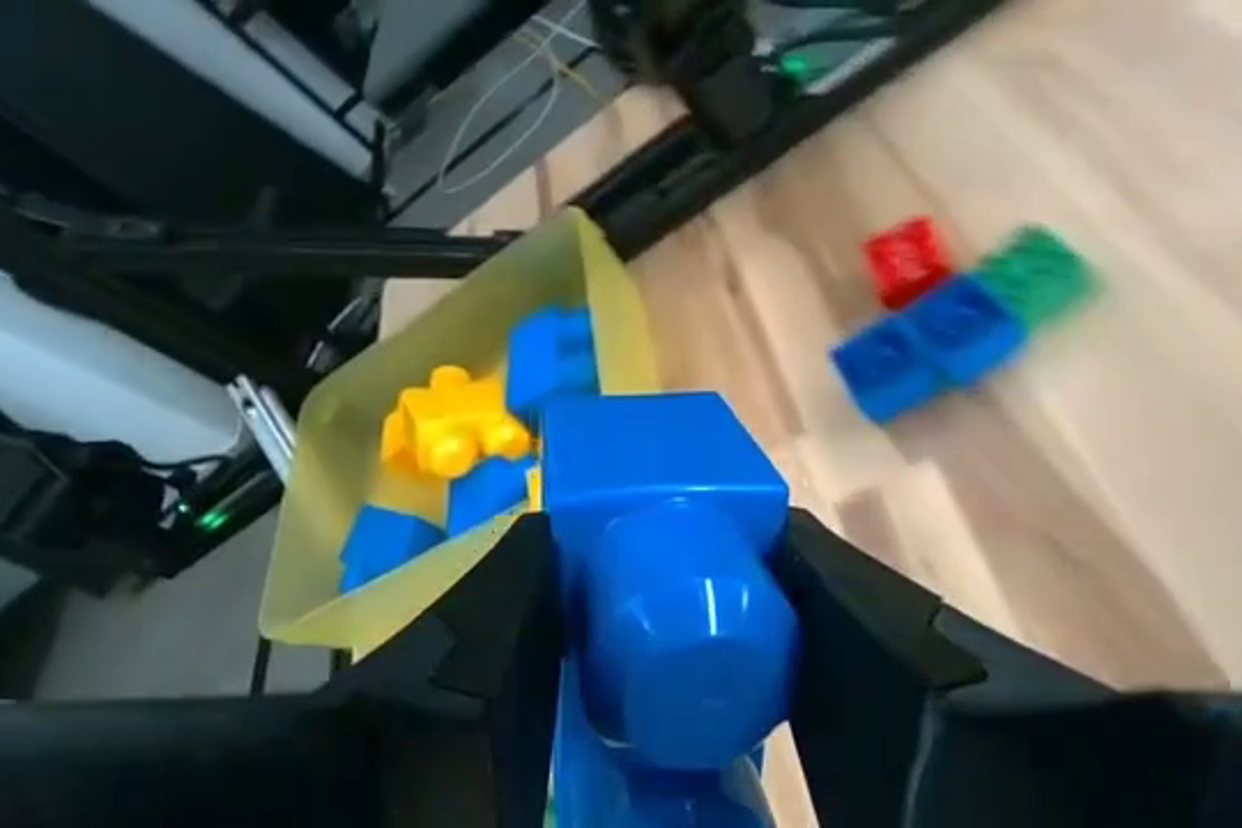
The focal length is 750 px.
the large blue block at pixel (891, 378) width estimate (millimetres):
32
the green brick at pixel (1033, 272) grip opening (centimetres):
3
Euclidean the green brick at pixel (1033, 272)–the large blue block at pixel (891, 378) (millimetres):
66
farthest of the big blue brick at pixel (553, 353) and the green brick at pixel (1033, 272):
big blue brick
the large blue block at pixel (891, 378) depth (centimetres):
30
